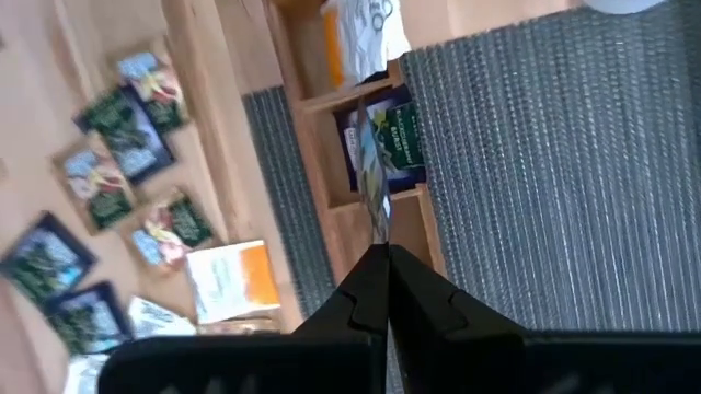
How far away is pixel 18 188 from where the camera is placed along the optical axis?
0.31 m

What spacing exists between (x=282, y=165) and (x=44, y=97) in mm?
214

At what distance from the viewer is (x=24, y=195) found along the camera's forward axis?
31.4cm

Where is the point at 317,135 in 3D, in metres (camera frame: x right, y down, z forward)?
(-0.030, -0.047, 0.266)

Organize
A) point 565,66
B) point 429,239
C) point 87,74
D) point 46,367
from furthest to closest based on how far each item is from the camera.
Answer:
1. point 46,367
2. point 87,74
3. point 565,66
4. point 429,239

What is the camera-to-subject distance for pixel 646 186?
0.918 ft

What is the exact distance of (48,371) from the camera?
1.107 feet

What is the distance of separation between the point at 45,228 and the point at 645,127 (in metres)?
0.51

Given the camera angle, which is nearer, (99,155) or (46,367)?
(99,155)

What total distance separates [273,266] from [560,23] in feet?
0.99

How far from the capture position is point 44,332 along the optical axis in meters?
0.33

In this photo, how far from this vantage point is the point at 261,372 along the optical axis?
0.04 metres

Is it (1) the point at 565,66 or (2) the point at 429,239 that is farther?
(1) the point at 565,66

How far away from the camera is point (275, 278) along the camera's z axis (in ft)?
1.02

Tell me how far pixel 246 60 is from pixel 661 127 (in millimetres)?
331

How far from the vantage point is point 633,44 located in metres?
0.27

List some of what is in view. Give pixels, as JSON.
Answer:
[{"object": "held sachet", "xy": [372, 174]}]

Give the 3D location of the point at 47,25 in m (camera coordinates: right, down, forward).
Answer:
(-0.258, -0.144, 0.293)
